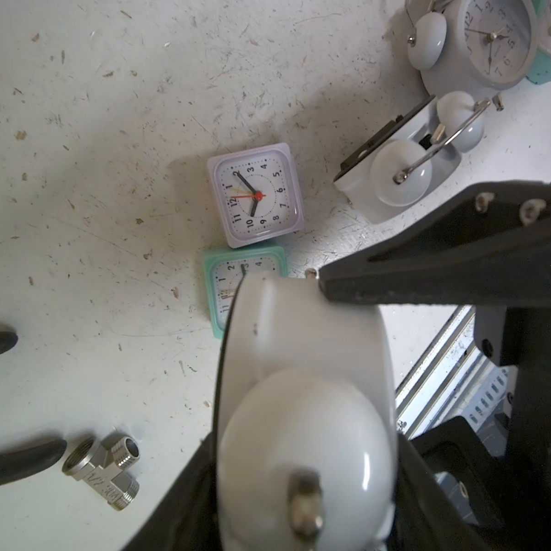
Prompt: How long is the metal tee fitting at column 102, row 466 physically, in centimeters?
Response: 5.5

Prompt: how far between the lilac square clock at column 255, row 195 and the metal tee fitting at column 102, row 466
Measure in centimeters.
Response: 21.1

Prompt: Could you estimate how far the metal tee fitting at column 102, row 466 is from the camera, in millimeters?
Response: 219

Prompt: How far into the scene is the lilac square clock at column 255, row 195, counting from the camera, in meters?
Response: 0.219

